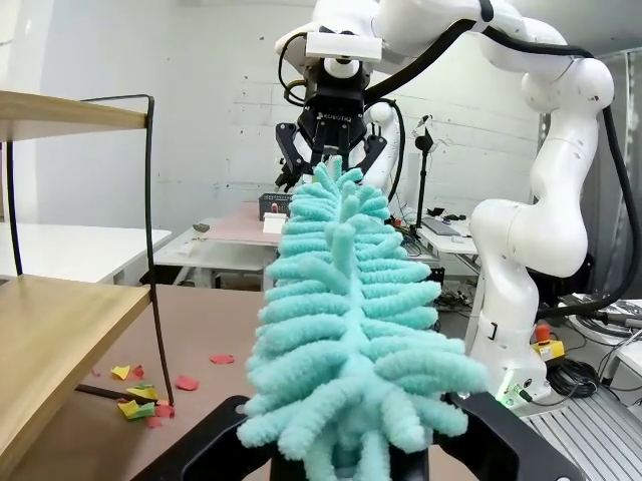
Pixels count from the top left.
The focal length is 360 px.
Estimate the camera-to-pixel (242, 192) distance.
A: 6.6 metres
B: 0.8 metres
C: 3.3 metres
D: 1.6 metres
C
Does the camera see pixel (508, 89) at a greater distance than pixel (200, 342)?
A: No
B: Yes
B
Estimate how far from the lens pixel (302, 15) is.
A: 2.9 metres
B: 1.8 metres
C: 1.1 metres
A
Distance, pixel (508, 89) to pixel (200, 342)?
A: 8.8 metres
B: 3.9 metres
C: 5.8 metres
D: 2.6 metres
B
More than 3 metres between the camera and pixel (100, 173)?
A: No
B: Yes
A
